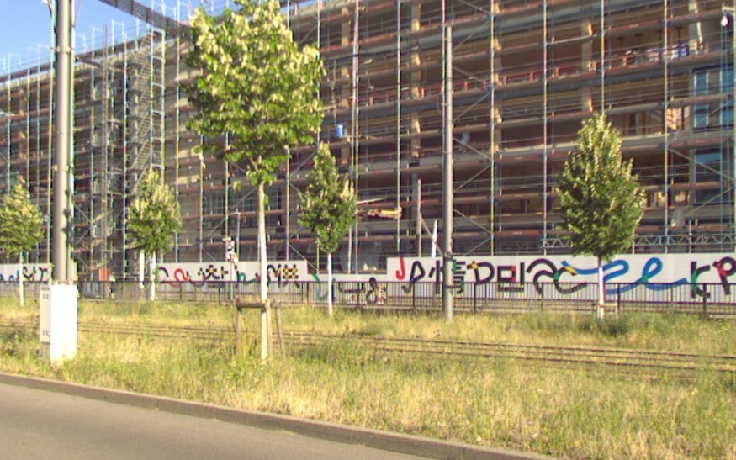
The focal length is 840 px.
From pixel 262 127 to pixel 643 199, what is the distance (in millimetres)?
14795

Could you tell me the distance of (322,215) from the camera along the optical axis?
30.3 metres

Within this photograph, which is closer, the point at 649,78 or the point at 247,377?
the point at 247,377

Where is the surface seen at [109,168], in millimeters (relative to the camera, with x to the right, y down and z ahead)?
(-21935, -5071, 69653)

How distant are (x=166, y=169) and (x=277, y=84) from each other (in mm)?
52885

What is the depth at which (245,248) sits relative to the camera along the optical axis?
59.2 metres

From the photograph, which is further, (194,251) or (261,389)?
(194,251)

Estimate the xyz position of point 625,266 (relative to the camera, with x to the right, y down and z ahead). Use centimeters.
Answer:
(1123, 157, 3814)

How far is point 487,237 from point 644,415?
40.0m

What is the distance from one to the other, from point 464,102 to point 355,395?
1719 inches

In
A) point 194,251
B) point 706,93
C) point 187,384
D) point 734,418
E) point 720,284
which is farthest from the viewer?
point 194,251

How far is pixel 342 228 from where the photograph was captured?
31.0 meters

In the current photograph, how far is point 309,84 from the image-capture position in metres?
12.8

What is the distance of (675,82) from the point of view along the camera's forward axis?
46110mm

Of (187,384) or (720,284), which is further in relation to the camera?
(720,284)

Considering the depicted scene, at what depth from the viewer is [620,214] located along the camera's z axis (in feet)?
80.5

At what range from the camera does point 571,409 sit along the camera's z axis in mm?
8778

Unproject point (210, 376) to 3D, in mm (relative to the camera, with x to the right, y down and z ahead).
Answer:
(-2098, 1896, 10963)

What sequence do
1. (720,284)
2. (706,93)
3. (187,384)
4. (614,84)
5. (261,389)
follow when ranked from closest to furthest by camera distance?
(261,389) → (187,384) → (720,284) → (706,93) → (614,84)

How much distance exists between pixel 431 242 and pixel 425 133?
17.4m

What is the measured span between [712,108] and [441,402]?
38525mm

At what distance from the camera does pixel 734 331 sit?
2024 cm

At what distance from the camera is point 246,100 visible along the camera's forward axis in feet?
41.9
